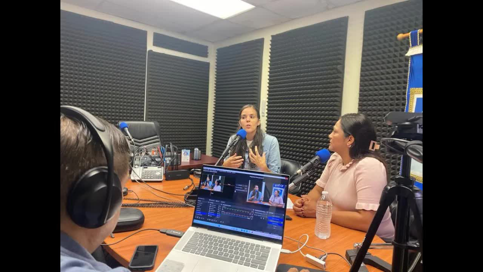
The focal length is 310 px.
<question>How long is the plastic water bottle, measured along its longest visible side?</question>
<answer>192 mm.</answer>
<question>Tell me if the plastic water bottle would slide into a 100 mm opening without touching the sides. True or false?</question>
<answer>True.</answer>
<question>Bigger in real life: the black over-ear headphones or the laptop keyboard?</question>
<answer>The laptop keyboard.</answer>
